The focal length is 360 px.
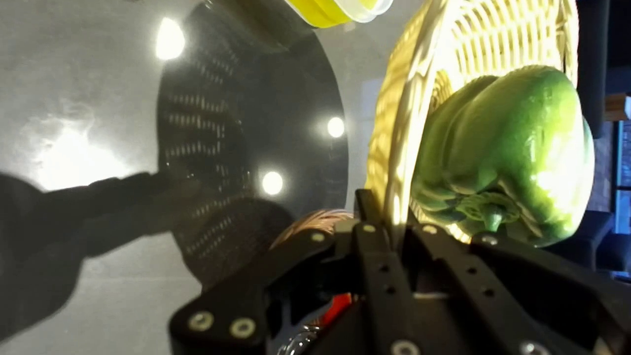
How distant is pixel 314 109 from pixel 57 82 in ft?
0.638

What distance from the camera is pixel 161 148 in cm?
24.7

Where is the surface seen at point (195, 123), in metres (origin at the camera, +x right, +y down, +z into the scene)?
(-0.087, -0.040, 0.262)

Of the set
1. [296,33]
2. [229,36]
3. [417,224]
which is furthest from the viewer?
[296,33]

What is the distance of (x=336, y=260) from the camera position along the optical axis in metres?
0.118

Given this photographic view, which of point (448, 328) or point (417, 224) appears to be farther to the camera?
point (417, 224)

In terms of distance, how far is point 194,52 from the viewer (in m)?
0.259

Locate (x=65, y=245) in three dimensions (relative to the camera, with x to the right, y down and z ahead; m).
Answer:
(-0.148, 0.039, 0.213)

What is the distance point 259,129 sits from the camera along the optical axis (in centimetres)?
29.8

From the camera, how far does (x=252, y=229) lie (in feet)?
0.979

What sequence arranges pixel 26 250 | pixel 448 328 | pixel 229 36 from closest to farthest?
1. pixel 448 328
2. pixel 26 250
3. pixel 229 36

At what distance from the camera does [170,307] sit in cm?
25.8

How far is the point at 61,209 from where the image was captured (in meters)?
0.211

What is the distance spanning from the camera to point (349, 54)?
14.32 inches

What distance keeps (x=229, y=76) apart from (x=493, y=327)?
0.252 m

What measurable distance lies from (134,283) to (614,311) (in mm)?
249

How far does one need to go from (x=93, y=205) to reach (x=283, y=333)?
0.580ft

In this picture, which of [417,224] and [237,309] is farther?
[417,224]

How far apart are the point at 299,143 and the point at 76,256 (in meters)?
0.186

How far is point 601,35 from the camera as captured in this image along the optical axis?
163.5 centimetres

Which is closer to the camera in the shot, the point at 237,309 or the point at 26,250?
the point at 237,309

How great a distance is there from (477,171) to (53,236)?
23.2cm

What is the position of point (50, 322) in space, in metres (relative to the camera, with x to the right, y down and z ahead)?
(-0.156, 0.084, 0.212)
